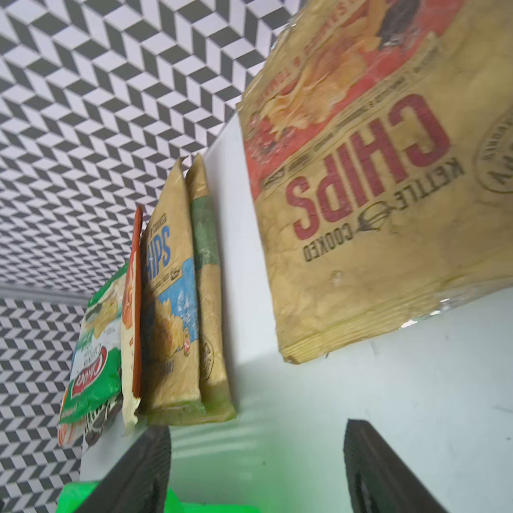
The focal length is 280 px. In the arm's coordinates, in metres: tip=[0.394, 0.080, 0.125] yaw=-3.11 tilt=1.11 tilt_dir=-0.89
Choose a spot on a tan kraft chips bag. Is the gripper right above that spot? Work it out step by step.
Tan kraft chips bag: at (435, 120)
Where the gripper would land: (393, 408)
Offset right in the image: about 0.054 m
Offset up in the image: about 0.146 m
Image right, in the arm's axes = (cos(yaw), sin(yaw)) = (cos(-3.11), sin(-3.11)) = (-1.000, -0.032)
Image up, in the arm's axes = (-sin(yaw), cos(yaw)) = (0.032, -1.000)
Move = offset right * image right + offset up * image up = 0.054 * (-1.000, -0.032) + 0.146 * (0.032, -1.000) = (-0.049, -0.148) m
Goal = tip + move = (0.394, 0.080) + (-0.049, -0.148) = (0.345, -0.068) m
Length of the move = sqrt((-0.049)^2 + (-0.148)^2) = 0.156 m
Lined up (within 0.02 m)? 0.156 >= 0.02, so no
